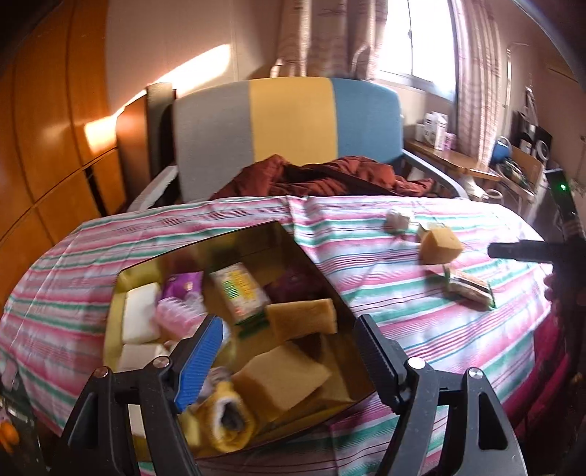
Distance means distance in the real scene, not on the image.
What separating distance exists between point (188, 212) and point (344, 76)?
1066mm

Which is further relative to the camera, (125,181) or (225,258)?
(125,181)

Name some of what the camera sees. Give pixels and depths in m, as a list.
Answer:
- yellow sock (227, 417): 0.141 m
- rust-red cloth (330, 179): 0.620 m
- white soap bar (139, 317): 0.254 m
- green-and-yellow packet (240, 293): 0.282 m
- striped chair (289, 128): 0.890 m
- pink case (180, 317): 0.240 m

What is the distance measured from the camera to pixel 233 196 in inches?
23.94

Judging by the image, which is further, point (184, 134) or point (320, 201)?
point (184, 134)

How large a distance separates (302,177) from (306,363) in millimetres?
569

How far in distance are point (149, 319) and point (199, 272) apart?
0.105 metres

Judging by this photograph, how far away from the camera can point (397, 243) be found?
38.6 centimetres

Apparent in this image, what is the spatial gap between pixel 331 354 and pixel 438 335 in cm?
14.7

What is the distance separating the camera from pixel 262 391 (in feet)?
0.515

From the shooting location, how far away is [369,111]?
2.868ft

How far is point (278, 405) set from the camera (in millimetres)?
152

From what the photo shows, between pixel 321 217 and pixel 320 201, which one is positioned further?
pixel 320 201

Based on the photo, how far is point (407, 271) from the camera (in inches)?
12.95

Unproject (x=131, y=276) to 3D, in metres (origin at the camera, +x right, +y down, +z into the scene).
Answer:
(-0.249, 0.033, 0.294)

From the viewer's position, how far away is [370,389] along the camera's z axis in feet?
0.650

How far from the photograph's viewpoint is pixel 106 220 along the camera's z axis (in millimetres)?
524

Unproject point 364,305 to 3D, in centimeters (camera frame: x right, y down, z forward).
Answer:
(10.1, 6.6, 28.0)
